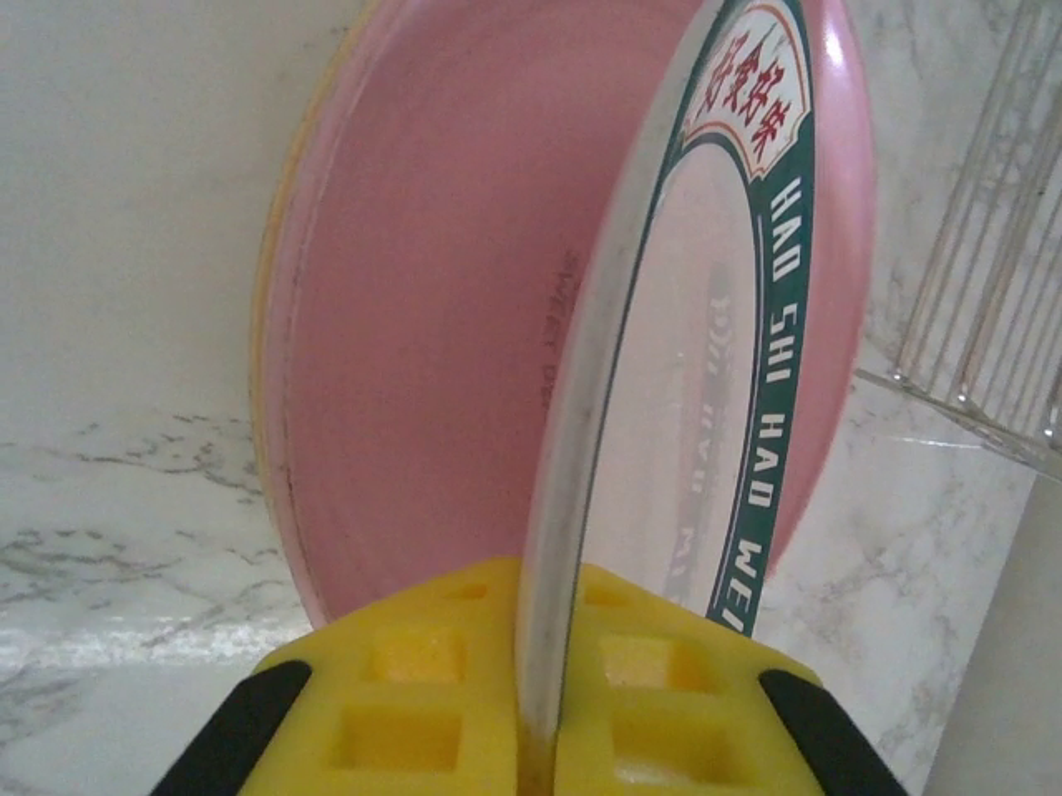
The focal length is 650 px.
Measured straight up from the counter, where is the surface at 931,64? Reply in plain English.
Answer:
Relative to the counter, the height of the surface at 931,64 is 0.0 centimetres.
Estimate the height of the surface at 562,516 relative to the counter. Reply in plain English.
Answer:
The surface at 562,516 is 8.7 centimetres above the counter.
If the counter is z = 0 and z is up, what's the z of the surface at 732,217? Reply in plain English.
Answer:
Measured up from the counter, the surface at 732,217 is at 3.4 centimetres.
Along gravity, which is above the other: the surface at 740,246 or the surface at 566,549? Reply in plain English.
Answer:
The one that's higher is the surface at 566,549.
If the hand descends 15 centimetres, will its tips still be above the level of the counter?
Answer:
nope
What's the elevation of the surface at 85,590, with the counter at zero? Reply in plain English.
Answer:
Relative to the counter, the height of the surface at 85,590 is 0.0 centimetres.
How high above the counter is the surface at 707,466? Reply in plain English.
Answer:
Measured up from the counter, the surface at 707,466 is at 2.7 centimetres.
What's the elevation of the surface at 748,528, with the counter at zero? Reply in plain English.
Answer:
Relative to the counter, the height of the surface at 748,528 is 3.2 centimetres.
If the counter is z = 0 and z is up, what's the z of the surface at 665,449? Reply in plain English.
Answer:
Measured up from the counter, the surface at 665,449 is at 2.5 centimetres.
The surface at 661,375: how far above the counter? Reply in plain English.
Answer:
Relative to the counter, the height of the surface at 661,375 is 2.6 centimetres.
